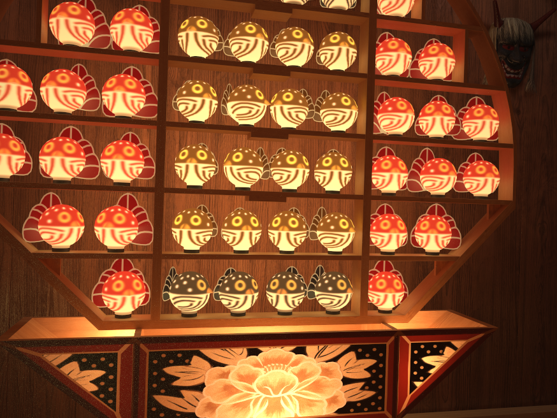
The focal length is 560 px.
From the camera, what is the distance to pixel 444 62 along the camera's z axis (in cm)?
207

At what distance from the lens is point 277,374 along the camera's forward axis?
1.85 metres

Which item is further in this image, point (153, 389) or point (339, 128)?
point (339, 128)

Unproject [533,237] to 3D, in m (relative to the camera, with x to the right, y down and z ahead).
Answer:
(1.33, 0.15, 2.87)

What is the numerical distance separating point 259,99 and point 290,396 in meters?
1.00

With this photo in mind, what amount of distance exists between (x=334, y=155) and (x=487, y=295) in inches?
52.8

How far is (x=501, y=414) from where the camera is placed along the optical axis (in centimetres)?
273

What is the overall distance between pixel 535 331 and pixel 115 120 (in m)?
2.33

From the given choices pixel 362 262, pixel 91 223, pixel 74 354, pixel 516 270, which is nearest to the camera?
pixel 74 354

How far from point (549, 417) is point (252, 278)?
184 centimetres

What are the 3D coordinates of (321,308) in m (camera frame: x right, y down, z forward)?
(0.20, 0.47, 2.65)

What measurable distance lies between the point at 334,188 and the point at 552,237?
1.52 meters

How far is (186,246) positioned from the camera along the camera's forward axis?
1945 millimetres

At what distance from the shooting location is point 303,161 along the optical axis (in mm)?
1985

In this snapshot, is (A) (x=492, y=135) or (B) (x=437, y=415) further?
(B) (x=437, y=415)

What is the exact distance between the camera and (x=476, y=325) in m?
2.07

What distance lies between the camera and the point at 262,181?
8.50 feet

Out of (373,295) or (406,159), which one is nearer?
(373,295)

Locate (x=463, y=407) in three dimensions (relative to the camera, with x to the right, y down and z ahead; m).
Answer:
(0.94, 1.00, 2.81)

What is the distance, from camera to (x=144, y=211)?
1.97 meters

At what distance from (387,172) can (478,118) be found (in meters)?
0.43

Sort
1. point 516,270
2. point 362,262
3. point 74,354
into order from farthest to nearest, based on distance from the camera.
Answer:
1. point 516,270
2. point 362,262
3. point 74,354

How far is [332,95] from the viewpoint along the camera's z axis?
2024mm
